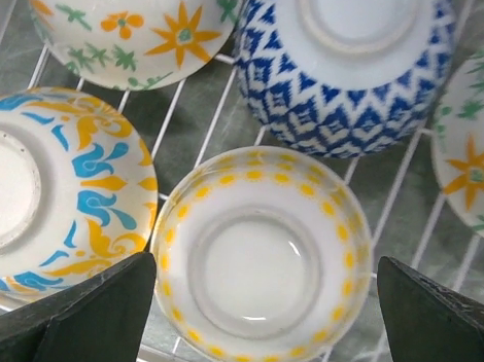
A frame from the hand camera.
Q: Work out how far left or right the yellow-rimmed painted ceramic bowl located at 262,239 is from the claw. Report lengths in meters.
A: 0.004 to the left
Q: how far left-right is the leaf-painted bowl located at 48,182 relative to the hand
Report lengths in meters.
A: 0.098 to the left
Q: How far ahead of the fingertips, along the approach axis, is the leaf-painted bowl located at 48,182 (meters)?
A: 0.040
